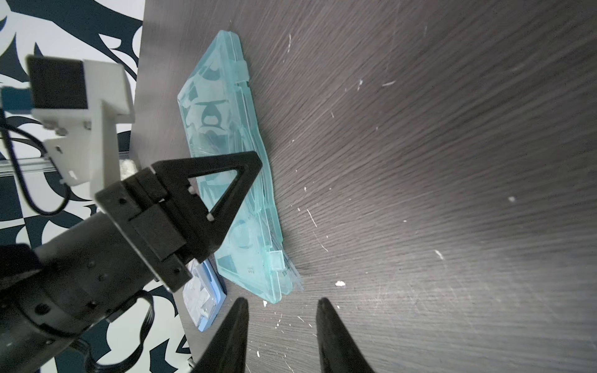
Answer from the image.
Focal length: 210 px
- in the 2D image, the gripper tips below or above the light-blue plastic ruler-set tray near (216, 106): below
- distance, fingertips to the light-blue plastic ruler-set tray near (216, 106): 8 in
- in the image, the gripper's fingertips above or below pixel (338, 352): above
